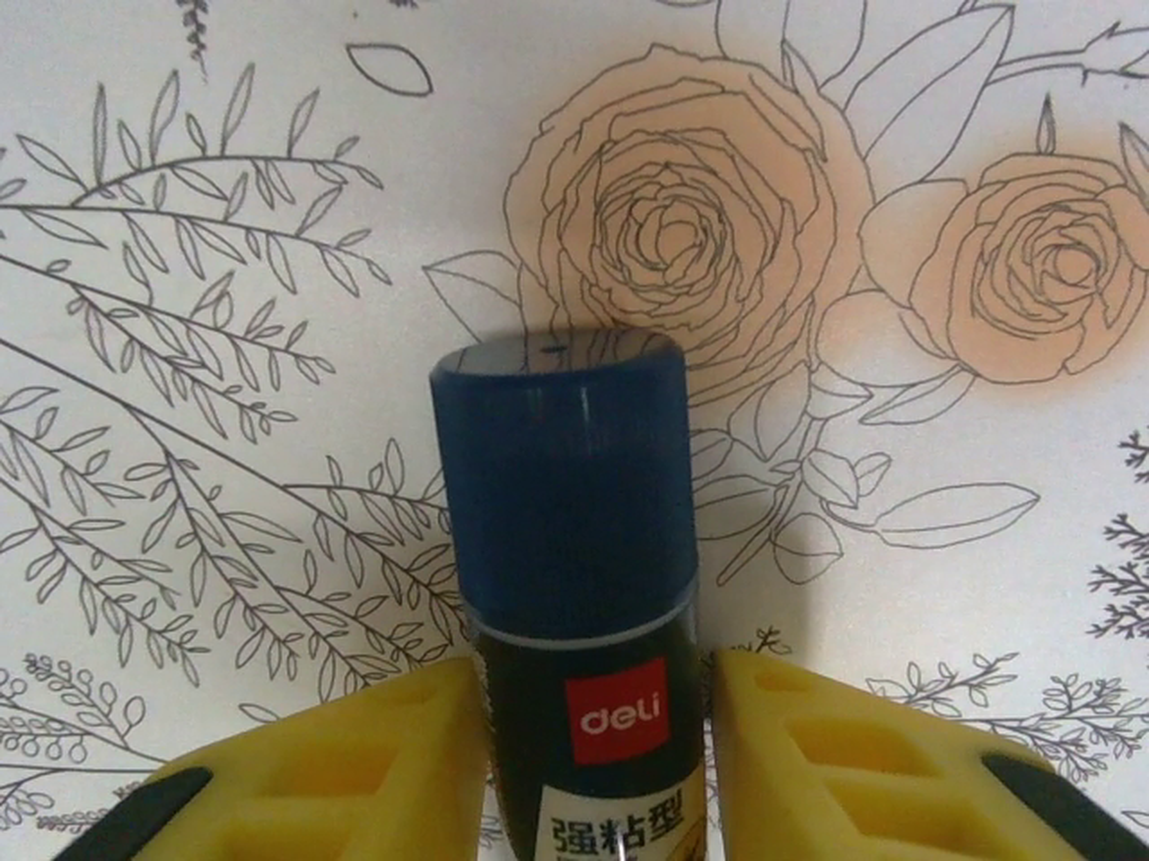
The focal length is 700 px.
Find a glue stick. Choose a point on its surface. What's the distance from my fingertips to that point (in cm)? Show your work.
Where the fingertips would meet: at (594, 687), depth ≈ 9.4 cm
Glue stick: at (566, 539), depth ≈ 6.3 cm
Forward = object depth − fingertip depth = 6.3 − 9.4 = -3.1 cm
Right of the fingertips ≈ -0.3 cm
Down from the fingertips ≈ -2.5 cm
Total distance = √(forward² + right² + down²) = √((-3.1)² + (-0.3)² + (-2.5)²) = 4.0 cm
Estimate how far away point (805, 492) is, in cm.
8.7
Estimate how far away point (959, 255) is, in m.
0.08
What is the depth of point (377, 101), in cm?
7.4
